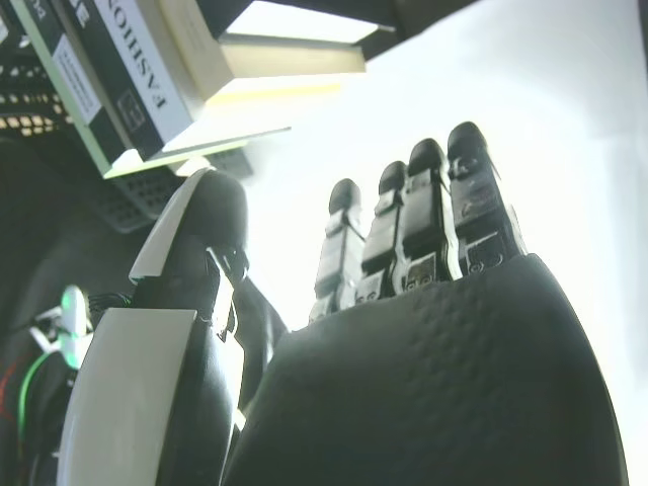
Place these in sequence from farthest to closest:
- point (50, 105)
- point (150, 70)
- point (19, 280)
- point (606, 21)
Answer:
point (19, 280) > point (50, 105) > point (606, 21) > point (150, 70)

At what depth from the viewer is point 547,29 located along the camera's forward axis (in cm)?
34.7

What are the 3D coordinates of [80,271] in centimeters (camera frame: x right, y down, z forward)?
(-68.9, 3.6, 85.6)

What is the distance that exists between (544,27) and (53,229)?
1.05m

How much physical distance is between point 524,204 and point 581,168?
0.07 metres

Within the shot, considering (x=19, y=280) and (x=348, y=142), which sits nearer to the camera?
(x=348, y=142)

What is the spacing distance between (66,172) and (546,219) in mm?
773

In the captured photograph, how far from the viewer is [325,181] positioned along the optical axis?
58.7 centimetres

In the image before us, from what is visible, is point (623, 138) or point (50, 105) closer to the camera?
point (623, 138)

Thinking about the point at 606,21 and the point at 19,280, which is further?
the point at 19,280

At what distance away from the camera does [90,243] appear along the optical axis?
86.4 cm

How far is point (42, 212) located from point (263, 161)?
595 millimetres

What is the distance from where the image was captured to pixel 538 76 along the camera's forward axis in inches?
14.55

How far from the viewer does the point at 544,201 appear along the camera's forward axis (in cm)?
43.0

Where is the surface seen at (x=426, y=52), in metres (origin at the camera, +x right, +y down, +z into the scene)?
(0.100, -0.256, 0.414)

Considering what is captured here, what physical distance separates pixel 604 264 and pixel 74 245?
1.11m

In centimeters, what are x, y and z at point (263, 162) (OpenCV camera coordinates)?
(-15.6, -18.1, 63.1)

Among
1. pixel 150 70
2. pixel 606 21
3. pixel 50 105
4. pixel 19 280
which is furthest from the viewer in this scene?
pixel 19 280

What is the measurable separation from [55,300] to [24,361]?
0.16 meters

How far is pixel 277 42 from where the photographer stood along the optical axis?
218mm

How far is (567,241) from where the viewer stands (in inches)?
17.27

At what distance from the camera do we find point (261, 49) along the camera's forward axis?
206 mm

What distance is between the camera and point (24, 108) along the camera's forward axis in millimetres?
472
